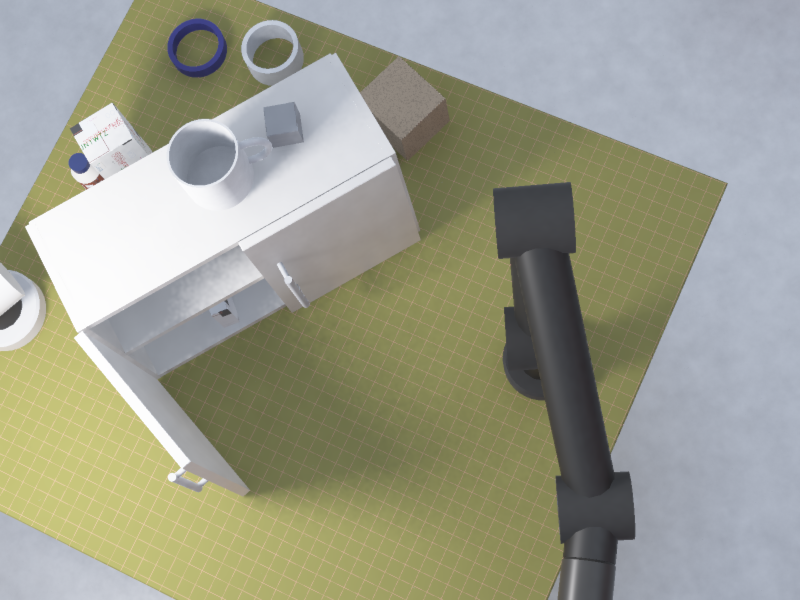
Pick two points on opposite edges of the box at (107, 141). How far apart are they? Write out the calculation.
Real size ≈ 7.8 cm
Edges: (86, 155), (132, 127)
Size in the image = √((132 - 86)² + (155 - 127)²) = 54 px
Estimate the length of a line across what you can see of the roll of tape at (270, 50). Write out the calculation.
Real size ≈ 9.3 cm
Edges: (246, 64), (296, 37)
Size in the image = √((296 - 246)² + (64 - 37)²) = 57 px
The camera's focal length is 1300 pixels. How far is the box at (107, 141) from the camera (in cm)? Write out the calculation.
Depth = focal length × real size / size in the image = 1300 × 7.8 / 54 = 187.8 cm
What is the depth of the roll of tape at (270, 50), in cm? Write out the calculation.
Depth = focal length × real size / size in the image = 1300 × 9.3 / 57 = 212.1 cm
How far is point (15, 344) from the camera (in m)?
2.01
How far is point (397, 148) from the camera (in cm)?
202.3
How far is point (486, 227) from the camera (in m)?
2.00
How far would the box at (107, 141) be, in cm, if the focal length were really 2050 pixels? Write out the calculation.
Depth = focal length × real size / size in the image = 2050 × 7.8 / 54 = 296.1 cm
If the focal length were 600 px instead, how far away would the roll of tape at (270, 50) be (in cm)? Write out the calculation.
Depth = focal length × real size / size in the image = 600 × 9.3 / 57 = 97.9 cm
